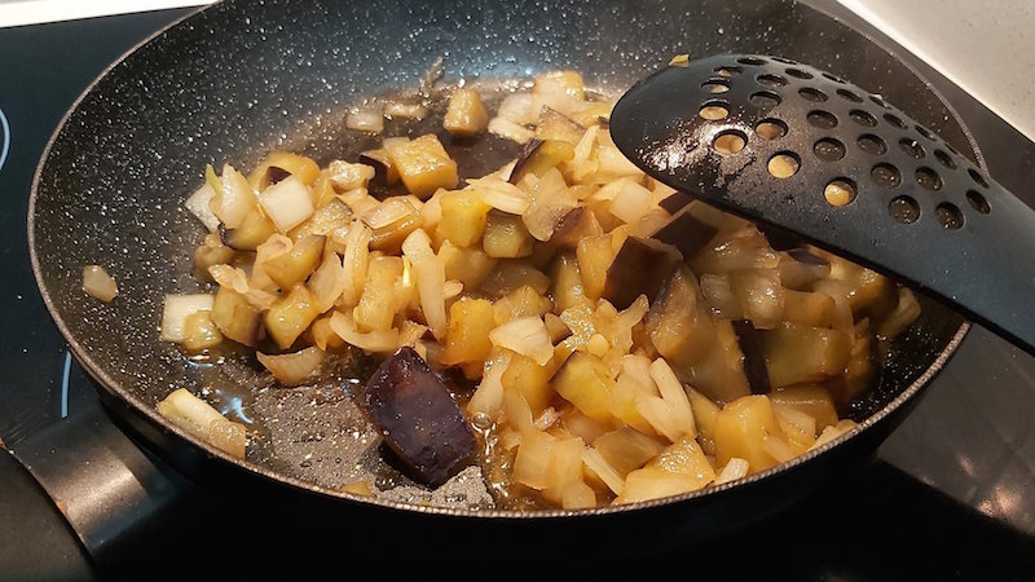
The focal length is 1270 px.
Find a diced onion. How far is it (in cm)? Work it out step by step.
Position in the image: (427, 280)
Endpoints: (415, 230), (441, 338)
Span in pixels = √((441 − 415)² + (338 − 230)²) = 111 px
Physical span ≈ 3.1 cm
Distance = focal length × physical span ÷ span in pixels = 1270 × 3.1 ÷ 111 = 35.5 cm
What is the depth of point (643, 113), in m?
0.32
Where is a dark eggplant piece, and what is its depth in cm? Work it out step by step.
Position in the image: (418, 418)
Endpoints: (382, 362), (453, 475)
Span in pixels = √((453 − 382)² + (475 − 362)²) = 133 px
Physical span ≈ 3.3 cm
Distance = focal length × physical span ÷ span in pixels = 1270 × 3.3 ÷ 133 = 31.5 cm
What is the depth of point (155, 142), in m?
0.40
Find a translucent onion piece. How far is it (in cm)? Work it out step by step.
Position in the image: (524, 339)
Endpoints: (493, 329), (553, 348)
Span in pixels = √((553 − 493)² + (348 − 329)²) = 63 px
Physical span ≈ 1.6 cm
Distance = focal length × physical span ÷ span in pixels = 1270 × 1.6 ÷ 63 = 32.3 cm
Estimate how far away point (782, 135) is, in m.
0.31
